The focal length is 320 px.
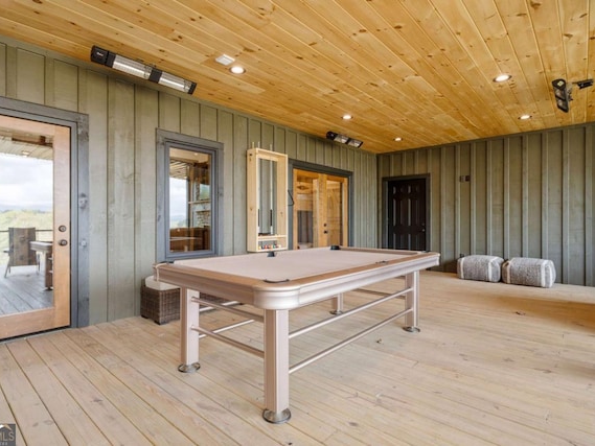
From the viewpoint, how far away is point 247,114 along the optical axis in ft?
16.5

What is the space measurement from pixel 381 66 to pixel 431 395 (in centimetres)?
313

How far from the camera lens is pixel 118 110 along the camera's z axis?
11.8 feet

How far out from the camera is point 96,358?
257cm

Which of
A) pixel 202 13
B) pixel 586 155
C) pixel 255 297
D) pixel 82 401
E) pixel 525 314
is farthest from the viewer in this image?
pixel 586 155

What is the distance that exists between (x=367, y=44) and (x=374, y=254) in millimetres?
2133

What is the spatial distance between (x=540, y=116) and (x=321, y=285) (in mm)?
5595

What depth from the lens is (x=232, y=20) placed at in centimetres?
267

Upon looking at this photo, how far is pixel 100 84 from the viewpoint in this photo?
3467mm

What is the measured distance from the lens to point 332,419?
6.10 feet

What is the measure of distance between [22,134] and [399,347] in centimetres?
412

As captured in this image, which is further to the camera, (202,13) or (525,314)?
(525,314)

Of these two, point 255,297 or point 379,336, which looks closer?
point 255,297

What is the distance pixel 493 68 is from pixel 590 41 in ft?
2.54

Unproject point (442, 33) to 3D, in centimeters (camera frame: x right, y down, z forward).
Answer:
(129, -168, 293)

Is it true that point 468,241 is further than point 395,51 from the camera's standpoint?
Yes

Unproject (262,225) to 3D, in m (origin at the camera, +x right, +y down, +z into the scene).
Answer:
(-0.57, 0.04, 5.25)

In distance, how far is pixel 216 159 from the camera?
4612 mm

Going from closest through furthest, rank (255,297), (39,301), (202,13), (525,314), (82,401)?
(255,297) < (82,401) < (202,13) < (39,301) < (525,314)

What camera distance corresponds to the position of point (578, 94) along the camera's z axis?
177 inches

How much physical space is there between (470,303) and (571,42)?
10.3 ft

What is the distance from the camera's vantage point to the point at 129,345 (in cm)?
287

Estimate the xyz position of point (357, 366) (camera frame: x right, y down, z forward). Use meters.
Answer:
(0.46, 1.12, 2.55)
